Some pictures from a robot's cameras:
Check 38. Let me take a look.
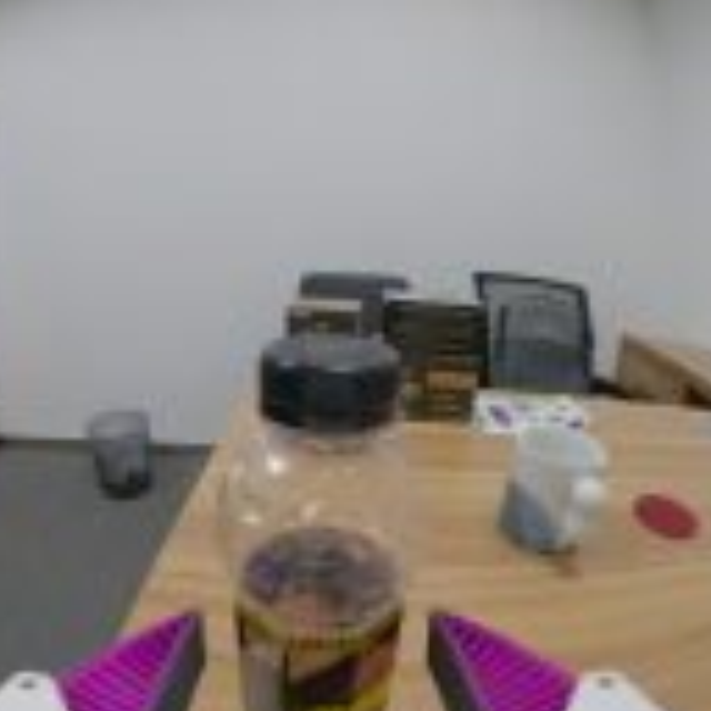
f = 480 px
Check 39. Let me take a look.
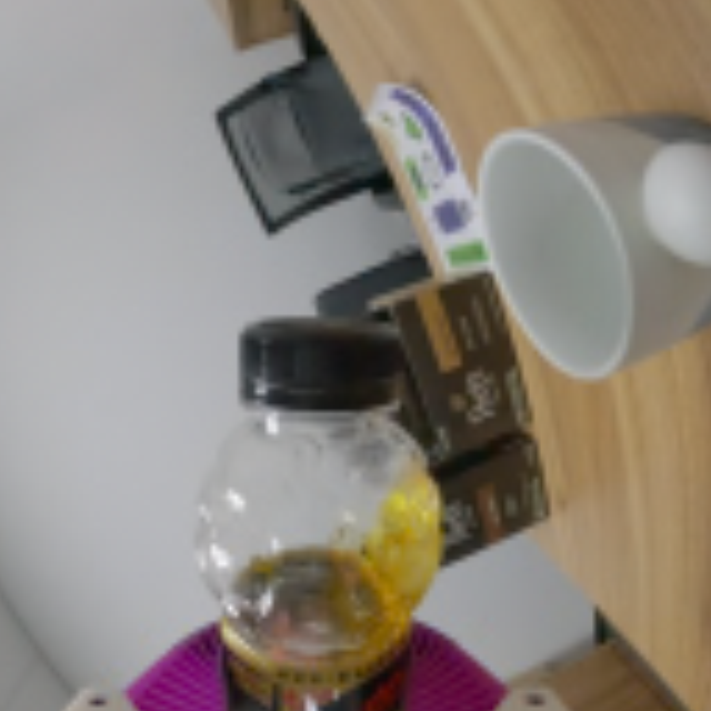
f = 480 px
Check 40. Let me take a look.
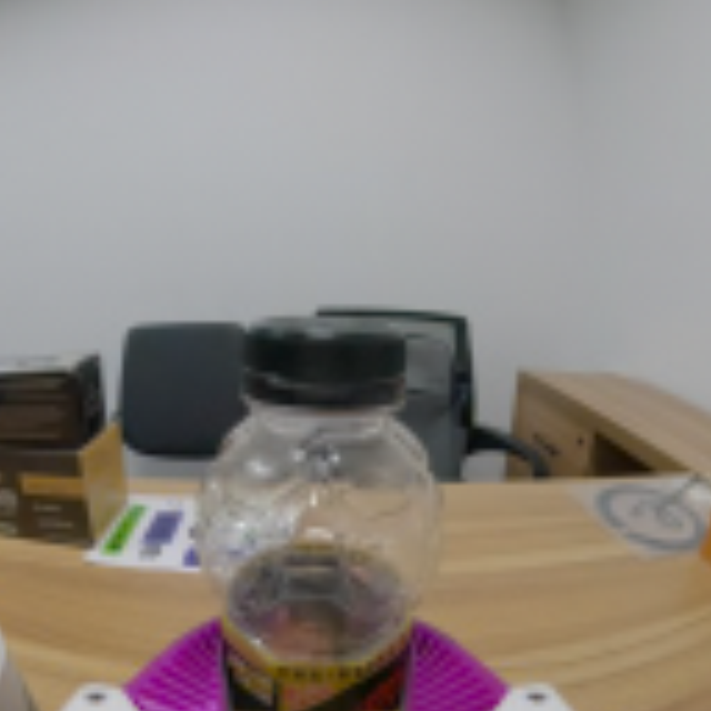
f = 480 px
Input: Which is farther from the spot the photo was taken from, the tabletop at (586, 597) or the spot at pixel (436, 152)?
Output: the spot at pixel (436, 152)
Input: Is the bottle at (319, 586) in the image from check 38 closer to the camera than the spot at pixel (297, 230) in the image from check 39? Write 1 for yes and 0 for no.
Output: 1
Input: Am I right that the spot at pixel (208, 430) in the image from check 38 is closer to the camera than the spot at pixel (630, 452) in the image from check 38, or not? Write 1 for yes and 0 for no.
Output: 0
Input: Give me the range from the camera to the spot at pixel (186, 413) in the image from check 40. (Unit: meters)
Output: roughly 1.3 m
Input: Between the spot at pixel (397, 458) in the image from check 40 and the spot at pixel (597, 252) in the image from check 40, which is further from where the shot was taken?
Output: the spot at pixel (597, 252) in the image from check 40
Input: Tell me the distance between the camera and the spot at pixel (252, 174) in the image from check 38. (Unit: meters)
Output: roughly 1.8 m
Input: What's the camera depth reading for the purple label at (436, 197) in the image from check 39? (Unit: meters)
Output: roughly 0.5 m
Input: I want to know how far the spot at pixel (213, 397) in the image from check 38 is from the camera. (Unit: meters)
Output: roughly 2.0 m
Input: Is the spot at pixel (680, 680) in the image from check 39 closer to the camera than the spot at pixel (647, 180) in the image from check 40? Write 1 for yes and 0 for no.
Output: 1
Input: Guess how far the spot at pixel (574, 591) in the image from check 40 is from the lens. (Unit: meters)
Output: roughly 0.4 m
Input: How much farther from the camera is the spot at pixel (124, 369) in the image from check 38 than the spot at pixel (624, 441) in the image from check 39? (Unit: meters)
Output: 1.7 m
